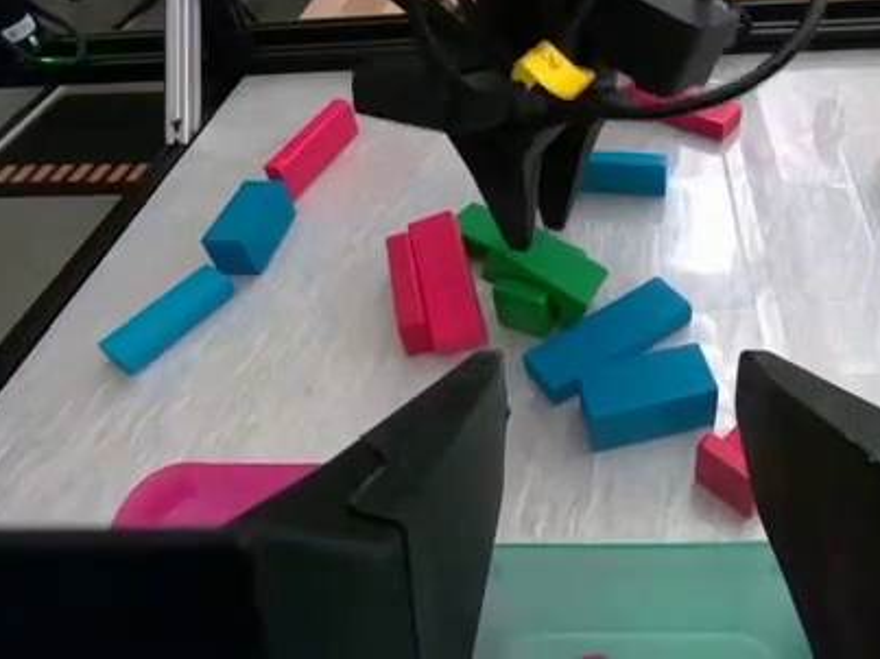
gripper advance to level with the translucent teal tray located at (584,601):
103 mm
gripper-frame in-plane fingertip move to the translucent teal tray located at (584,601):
3 mm right, 151 mm down
